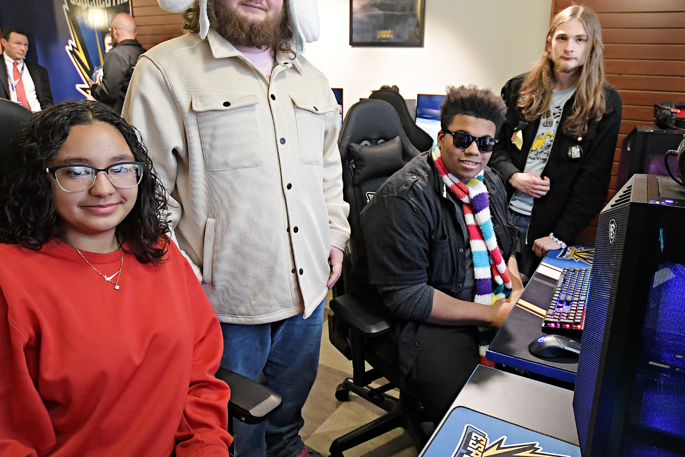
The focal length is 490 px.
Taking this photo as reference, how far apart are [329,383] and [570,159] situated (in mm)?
1599

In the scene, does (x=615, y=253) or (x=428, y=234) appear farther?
(x=428, y=234)

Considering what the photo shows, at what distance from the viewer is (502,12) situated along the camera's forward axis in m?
3.65

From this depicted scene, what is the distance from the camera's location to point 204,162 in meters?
1.40

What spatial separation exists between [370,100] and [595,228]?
211 cm

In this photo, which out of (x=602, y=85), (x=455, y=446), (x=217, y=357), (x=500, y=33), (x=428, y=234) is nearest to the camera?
(x=455, y=446)

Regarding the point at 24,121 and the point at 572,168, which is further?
the point at 572,168

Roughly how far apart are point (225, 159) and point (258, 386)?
61 centimetres

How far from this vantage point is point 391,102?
3.25 metres

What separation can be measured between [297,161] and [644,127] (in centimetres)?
149

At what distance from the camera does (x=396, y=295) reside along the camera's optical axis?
1573 mm

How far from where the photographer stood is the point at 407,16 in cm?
407

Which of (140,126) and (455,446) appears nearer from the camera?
(455,446)

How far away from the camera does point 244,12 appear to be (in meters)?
1.36

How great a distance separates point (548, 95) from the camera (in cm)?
220

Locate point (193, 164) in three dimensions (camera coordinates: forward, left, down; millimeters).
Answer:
(1385, 412, -180)

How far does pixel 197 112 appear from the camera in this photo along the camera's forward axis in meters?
1.35

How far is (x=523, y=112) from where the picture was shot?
2.25 meters

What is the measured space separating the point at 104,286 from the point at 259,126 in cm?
59

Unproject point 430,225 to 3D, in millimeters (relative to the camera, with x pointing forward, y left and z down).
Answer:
(1622, -293, -12)

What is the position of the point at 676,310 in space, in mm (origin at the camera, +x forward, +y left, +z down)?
(670, -470, 115)

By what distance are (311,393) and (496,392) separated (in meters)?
1.52

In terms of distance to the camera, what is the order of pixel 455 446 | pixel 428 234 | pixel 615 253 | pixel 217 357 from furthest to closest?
1. pixel 428 234
2. pixel 217 357
3. pixel 455 446
4. pixel 615 253
